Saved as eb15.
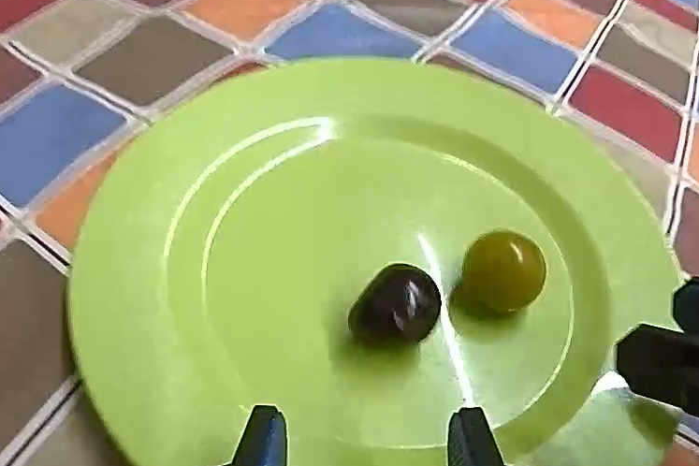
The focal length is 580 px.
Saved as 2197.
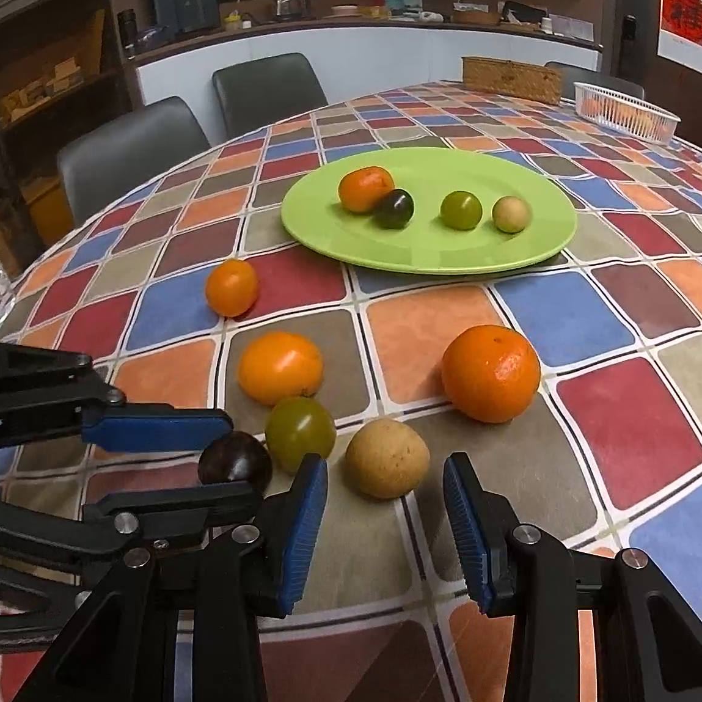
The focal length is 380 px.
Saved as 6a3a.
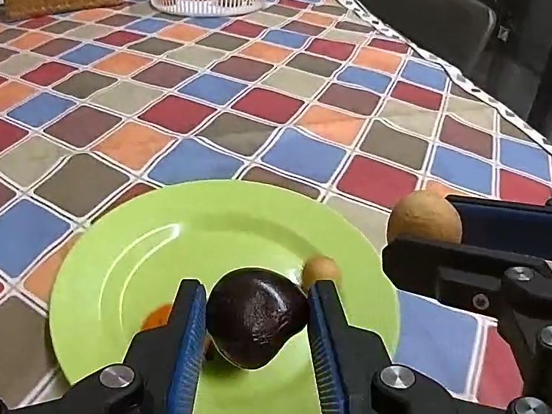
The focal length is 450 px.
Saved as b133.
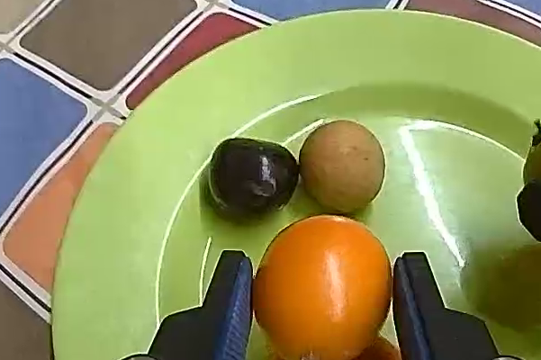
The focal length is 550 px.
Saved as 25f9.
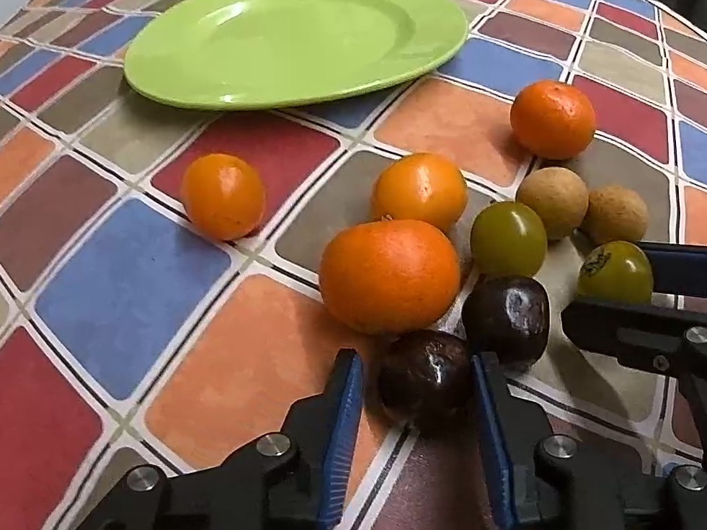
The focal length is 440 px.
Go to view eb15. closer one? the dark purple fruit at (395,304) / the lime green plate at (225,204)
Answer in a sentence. Between the lime green plate at (225,204) and the dark purple fruit at (395,304), the nearer to the camera turns out to be the dark purple fruit.
